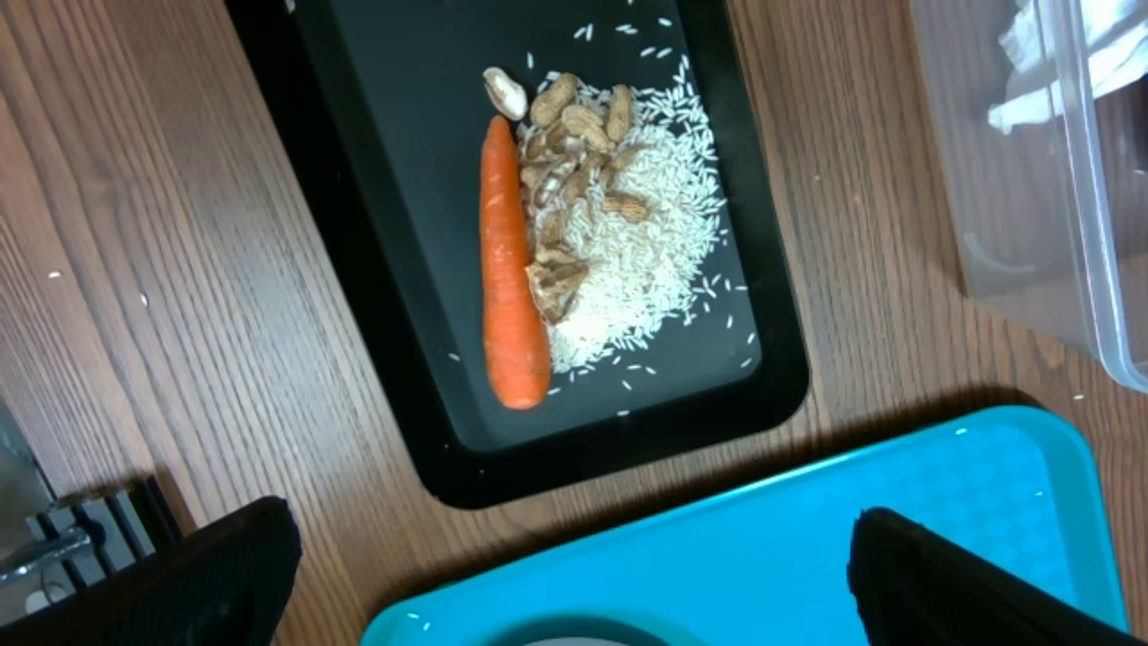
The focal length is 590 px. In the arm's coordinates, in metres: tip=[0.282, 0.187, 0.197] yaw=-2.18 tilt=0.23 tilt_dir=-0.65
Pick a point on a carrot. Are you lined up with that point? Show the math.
Carrot: pixel (515, 341)
Spot straight below the gripper: (571, 311)
Error right in the image: about -0.025 m
Error up in the image: about -0.013 m
Image right, in the arm's axes = (cos(yaw), sin(yaw)) = (cos(-2.18), sin(-2.18)) = (-0.572, -0.820)
Image up, in the arm's axes = (-sin(yaw), cos(yaw)) = (0.820, -0.572)
Move = error right * image right + error up * image up = -0.025 * (-0.572, -0.820) + (-0.013) * (0.820, -0.572) = (0.004, 0.028) m
Target = tip + move = (0.282, 0.187) + (0.004, 0.028) = (0.286, 0.215) m
Distance to move = sqrt(0.004^2 + 0.028^2) = 0.028 m
Lined up (within 0.02 m)? 0.028 >= 0.02, so no
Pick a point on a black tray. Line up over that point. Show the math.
Black tray: pixel (368, 65)
Spot straight below the gripper: (571, 311)
Error right in the image: about -0.095 m
Error up in the image: about 0.110 m
Image right, in the arm's axes = (cos(yaw), sin(yaw)) = (cos(-2.18), sin(-2.18)) = (-0.572, -0.820)
Image up, in the arm's axes = (-sin(yaw), cos(yaw)) = (0.820, -0.572)
Move = error right * image right + error up * image up = -0.095 * (-0.572, -0.820) + 0.110 * (0.820, -0.572) = (0.145, 0.015) m
Target = tip + move = (0.282, 0.187) + (0.145, 0.015) = (0.427, 0.202) m
Distance to move = sqrt(0.145^2 + 0.015^2) = 0.146 m
Lined up to begin with (within 0.02 m)? 0.146 >= 0.02, so no
